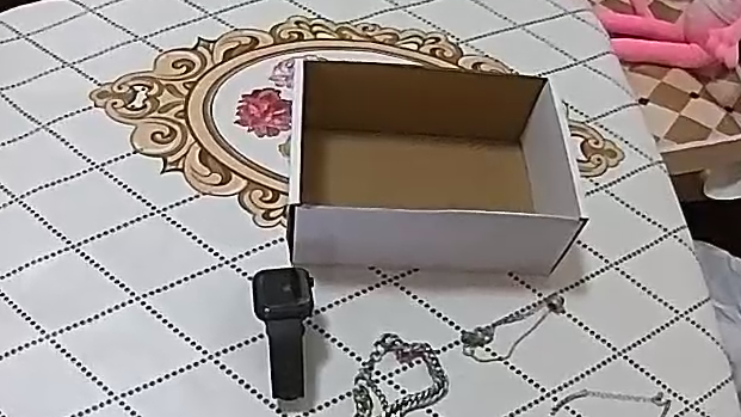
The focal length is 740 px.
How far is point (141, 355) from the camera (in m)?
0.45
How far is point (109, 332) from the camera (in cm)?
45.3
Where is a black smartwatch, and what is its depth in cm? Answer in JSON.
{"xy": [285, 294], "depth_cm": 41.4}
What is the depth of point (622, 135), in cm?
53.1
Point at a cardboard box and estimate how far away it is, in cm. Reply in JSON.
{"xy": [411, 164], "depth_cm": 50.9}
